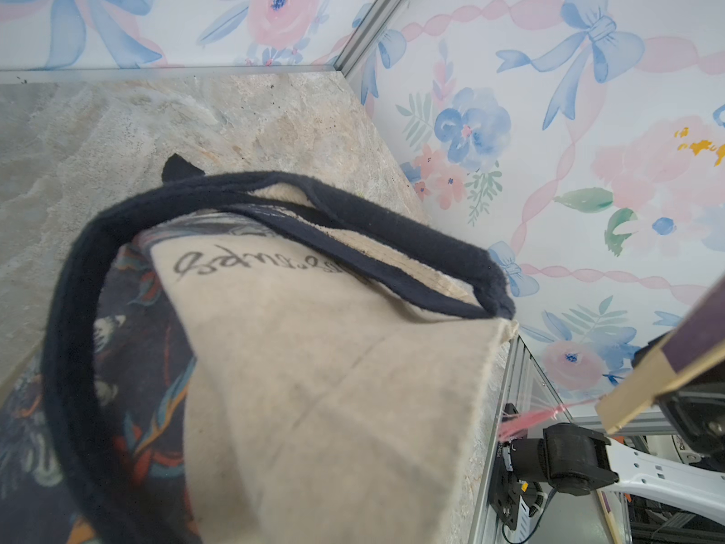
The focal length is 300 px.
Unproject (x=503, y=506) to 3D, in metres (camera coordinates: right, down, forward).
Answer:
(0.225, 0.350, 0.486)

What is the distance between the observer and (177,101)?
35.7 centimetres

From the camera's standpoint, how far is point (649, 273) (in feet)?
1.92

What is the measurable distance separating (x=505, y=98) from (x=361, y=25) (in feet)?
1.02

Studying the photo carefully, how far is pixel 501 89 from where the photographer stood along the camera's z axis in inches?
22.71

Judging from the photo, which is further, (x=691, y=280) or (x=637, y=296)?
(x=637, y=296)

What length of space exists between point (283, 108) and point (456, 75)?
1.143 feet

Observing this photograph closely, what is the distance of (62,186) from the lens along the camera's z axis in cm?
25.3

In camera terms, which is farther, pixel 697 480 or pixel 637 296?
pixel 637 296

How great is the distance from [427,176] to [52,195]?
2.072 ft

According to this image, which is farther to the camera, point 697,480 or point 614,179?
point 614,179

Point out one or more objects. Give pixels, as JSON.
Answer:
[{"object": "navy handle", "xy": [78, 291]}]

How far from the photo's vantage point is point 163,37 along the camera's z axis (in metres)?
0.35

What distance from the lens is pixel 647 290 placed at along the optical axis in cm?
59.9

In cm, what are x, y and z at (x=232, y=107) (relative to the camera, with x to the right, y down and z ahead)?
(-17.7, -20.9, 41.0)

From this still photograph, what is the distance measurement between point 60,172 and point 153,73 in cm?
16.6

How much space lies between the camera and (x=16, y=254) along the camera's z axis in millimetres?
220

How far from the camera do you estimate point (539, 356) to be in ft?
2.51
